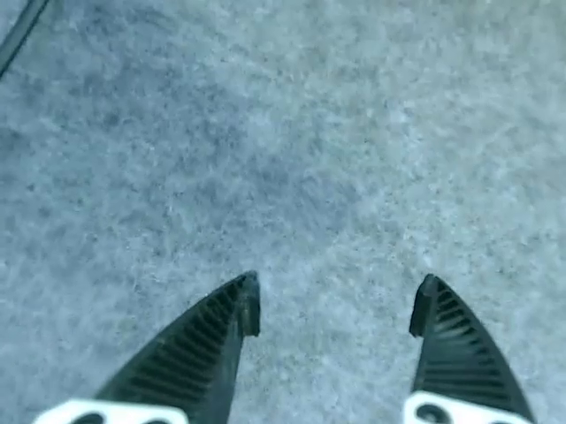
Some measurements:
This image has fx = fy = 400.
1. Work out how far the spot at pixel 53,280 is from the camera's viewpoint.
~0.147 meters
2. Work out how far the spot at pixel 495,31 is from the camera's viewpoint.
~0.159 meters
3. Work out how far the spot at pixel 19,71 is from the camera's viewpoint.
~0.146 meters
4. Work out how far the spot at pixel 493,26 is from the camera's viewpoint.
~0.159 meters
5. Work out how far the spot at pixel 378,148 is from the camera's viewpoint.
~0.155 meters
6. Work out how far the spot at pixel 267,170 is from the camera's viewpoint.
~0.152 meters
